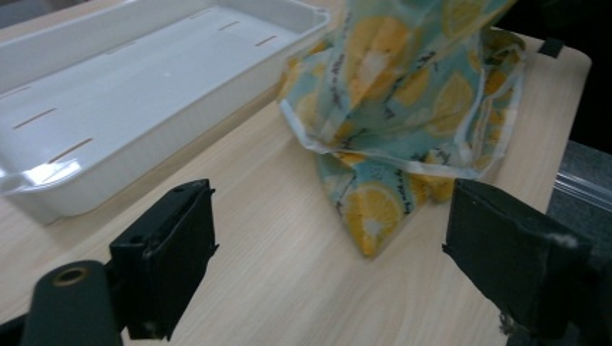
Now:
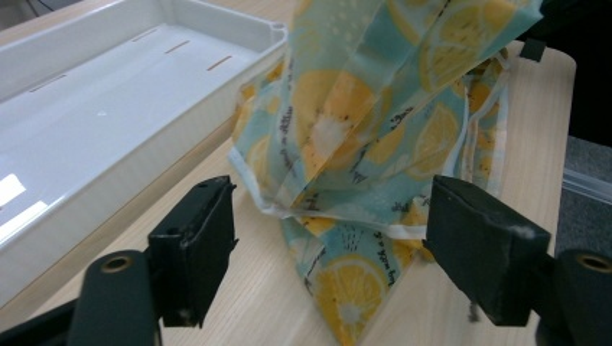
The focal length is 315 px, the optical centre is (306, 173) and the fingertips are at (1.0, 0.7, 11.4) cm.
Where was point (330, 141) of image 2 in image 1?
[374, 70]
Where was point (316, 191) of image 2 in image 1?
[353, 130]
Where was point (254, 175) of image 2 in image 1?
[300, 121]
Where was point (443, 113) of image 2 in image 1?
[460, 80]
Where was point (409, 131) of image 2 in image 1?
[430, 86]
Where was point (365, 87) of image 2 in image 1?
[403, 27]
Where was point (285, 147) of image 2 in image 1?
[335, 85]
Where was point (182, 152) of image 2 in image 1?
[235, 107]
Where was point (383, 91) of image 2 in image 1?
[415, 30]
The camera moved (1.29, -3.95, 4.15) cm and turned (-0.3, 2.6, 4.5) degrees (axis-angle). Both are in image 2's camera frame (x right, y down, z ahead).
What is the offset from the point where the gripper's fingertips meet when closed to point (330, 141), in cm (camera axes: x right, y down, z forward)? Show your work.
Same point in image 1: (374, 70)
Lens distortion: small
With the camera's turn undone = (374, 70) rotated by (0.3, -2.6, -4.5) degrees = (351, 65)
Disparity in y = 65 - 141 = -76 px
Pixels from centre = 65 - 173 = -108 px
Depth = (focal length * move down - pixels from centre * move ahead) / disparity = (315 * (-3.95) - (-108) * 4.15) / (-76) = (-1244.25 - (-448.2)) / (-76) = -796.05 / (-76) = 10.5 cm
Right of the camera = (x - centre x) * depth / focal length = (330 - 306) * 10.5 / 315 = 0.8 cm
Down from the camera = (y - centre y) * depth / focal length = (141 - 173) * 10.5 / 315 = -1.1 cm
Offset = (right, down, depth) - fingertips = (0.8, -1.1, 10.5) - (1.0, 0.7, 11.4) = (-0.2, -1.8, -0.9) cm
Between the fingers? no
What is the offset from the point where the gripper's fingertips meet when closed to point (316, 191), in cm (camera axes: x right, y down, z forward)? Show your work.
Same point in image 1: (353, 130)
Lens distortion: small
With the camera's turn undone = (353, 130) rotated by (0.3, -2.6, -4.5) degrees = (335, 126)
Disparity in y = 126 - 191 = -65 px
Pixels from centre = 126 - 173 = -47 px
Depth = (focal length * move down - pixels from centre * move ahead) / disparity = (315 * (-3.95) - (-47) * 4.15) / (-65) = (-1244.25 - (-195.05)) / (-65) = -1049.2 / (-65) = 16.1 cm
Right of the camera = (x - centre x) * depth / focal length = (316 - 306) * 16.1 / 315 = 0.5 cm
Down from the camera = (y - centre y) * depth / focal length = (191 - 173) * 16.1 / 315 = 0.9 cm
Offset = (right, down, depth) - fingertips = (0.5, 0.9, 16.1) - (1.0, 0.7, 11.4) = (-0.5, 0.2, 4.7) cm
Between the fingers? no
